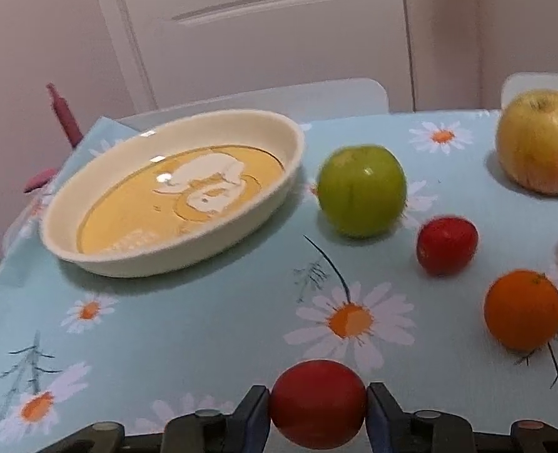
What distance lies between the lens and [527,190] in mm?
284

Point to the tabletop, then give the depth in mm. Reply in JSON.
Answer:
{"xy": [199, 320], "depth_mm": 249}

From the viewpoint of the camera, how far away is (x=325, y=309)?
0.236 meters

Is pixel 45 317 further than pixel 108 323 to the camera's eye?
Yes

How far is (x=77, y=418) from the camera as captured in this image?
0.208 m

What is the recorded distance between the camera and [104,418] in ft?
0.673

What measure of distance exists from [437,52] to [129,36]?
869 mm

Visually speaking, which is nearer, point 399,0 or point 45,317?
point 45,317

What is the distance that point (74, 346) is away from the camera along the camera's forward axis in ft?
0.829

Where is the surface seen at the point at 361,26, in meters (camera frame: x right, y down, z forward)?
(0.209, -0.543, 1.163)

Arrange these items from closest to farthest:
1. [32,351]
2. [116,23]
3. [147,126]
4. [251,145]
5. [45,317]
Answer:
[32,351], [45,317], [251,145], [147,126], [116,23]

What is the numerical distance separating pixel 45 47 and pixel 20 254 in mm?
892

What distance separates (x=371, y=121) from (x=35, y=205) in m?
0.288

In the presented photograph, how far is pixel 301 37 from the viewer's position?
3.965ft

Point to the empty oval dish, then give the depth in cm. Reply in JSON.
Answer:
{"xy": [176, 199], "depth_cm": 35.1}

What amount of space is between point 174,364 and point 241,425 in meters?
0.127

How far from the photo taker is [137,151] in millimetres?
407

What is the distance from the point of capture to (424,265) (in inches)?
9.22

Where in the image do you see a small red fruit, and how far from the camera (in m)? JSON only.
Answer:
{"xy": [318, 404], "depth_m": 0.131}

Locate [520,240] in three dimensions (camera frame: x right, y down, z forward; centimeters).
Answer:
(14.0, 0.5, 24.6)
